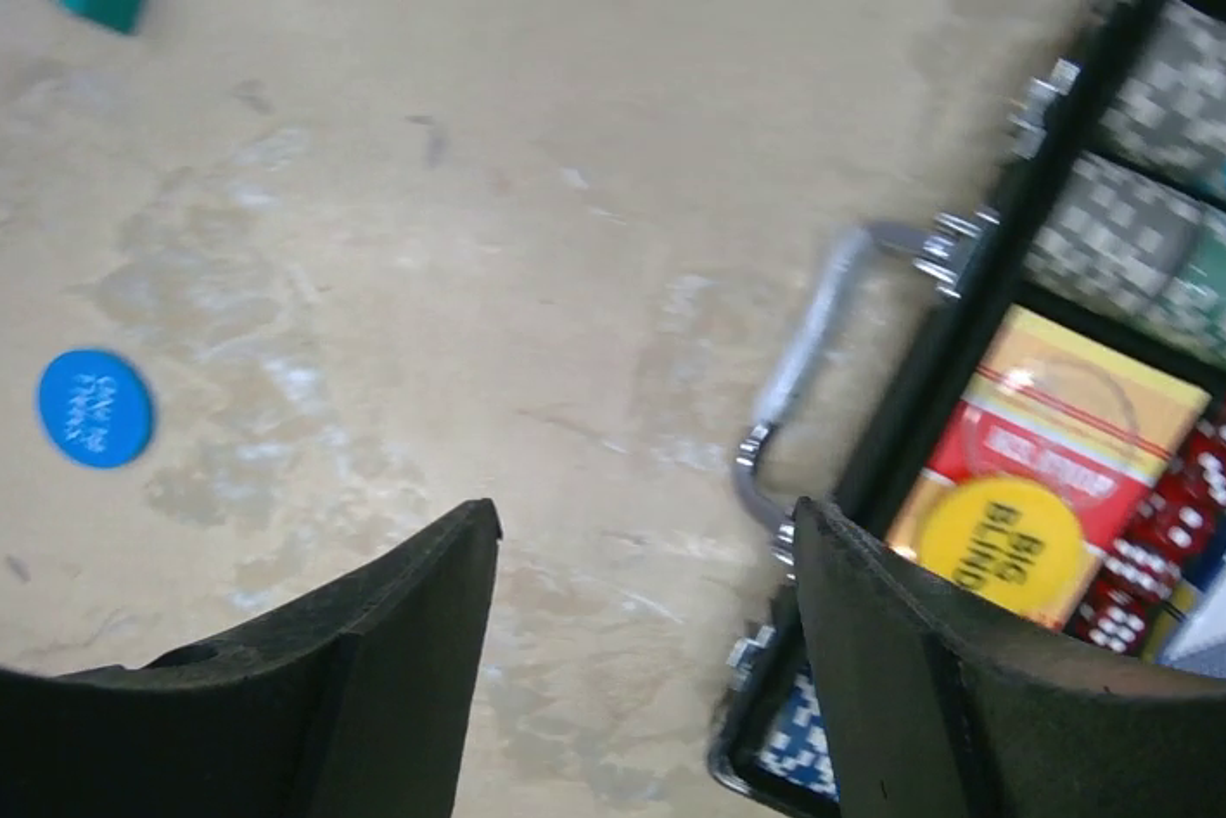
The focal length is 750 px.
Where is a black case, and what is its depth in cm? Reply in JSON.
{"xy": [905, 450], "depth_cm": 23.5}
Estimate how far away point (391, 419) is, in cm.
29.7
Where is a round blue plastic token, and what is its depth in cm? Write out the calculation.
Location: (95, 410)
Opposite edges: (95, 351), (95, 466)
Size in pixels = 466 − 351 = 115 px
Real size ≈ 4.9 cm
Depth = focal length × real size / size in pixels = 750 × 4.9 / 115 = 32.0 cm
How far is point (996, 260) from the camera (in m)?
0.223
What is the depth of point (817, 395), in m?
0.272
